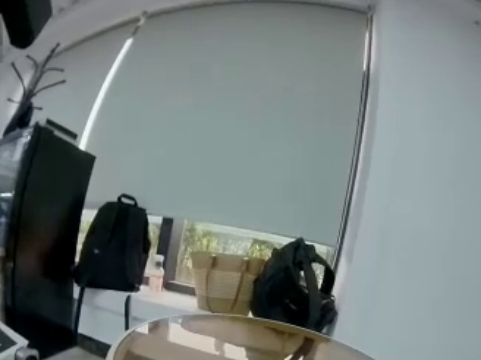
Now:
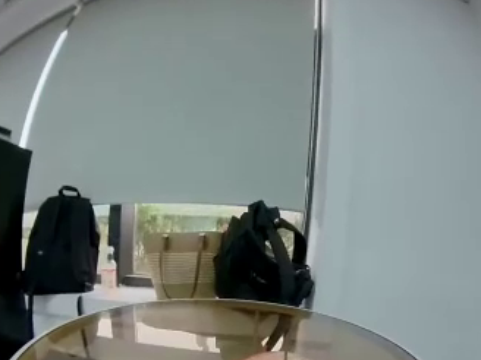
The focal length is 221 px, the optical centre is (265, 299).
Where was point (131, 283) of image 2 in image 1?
[174, 288]
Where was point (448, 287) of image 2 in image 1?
[457, 329]
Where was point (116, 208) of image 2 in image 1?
[168, 221]
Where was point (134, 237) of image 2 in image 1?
[180, 248]
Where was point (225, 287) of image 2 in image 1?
[260, 308]
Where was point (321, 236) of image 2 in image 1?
[349, 271]
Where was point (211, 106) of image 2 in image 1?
[263, 140]
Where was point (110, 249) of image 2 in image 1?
[160, 257]
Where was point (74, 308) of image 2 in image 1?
[121, 305]
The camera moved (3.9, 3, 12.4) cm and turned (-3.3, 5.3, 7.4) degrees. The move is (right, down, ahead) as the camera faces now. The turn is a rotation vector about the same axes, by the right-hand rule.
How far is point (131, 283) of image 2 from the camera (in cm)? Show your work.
In image 1: (174, 288)
Lens distortion: too large to triangulate
Estimated depth ~ 104.4 cm
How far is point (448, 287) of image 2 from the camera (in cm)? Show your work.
In image 1: (457, 329)
Lens distortion: too large to triangulate
Estimated depth ~ 76.6 cm
